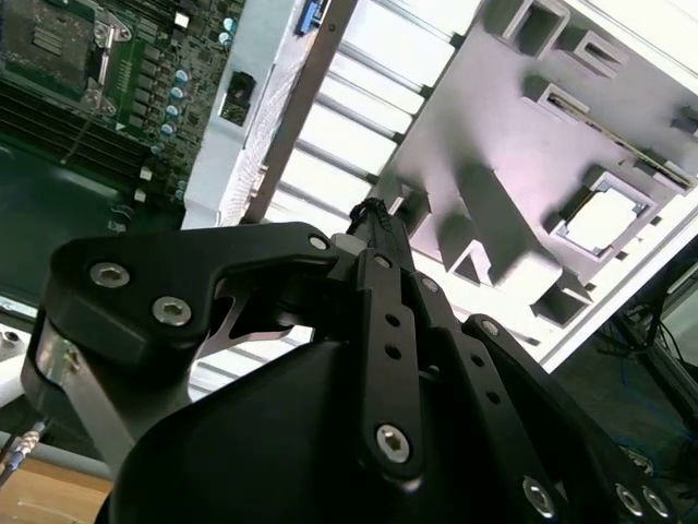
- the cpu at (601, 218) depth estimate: 346 mm
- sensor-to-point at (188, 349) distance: 71 mm
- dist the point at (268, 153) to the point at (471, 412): 282 mm
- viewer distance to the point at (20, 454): 493 mm
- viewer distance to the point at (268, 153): 327 mm
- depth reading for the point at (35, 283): 255 mm
